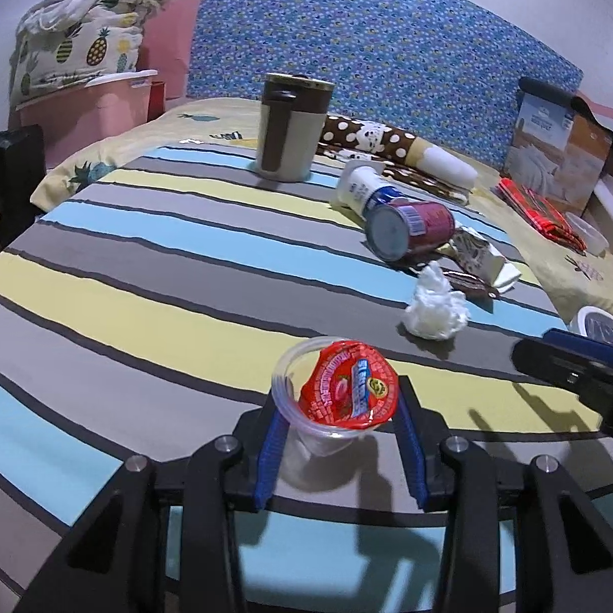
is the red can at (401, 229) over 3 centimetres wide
Yep
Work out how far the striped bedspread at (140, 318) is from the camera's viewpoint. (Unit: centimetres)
16.2 centimetres
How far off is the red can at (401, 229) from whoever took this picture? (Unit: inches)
10.0 inches
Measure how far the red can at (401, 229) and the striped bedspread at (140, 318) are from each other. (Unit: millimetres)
208 millimetres
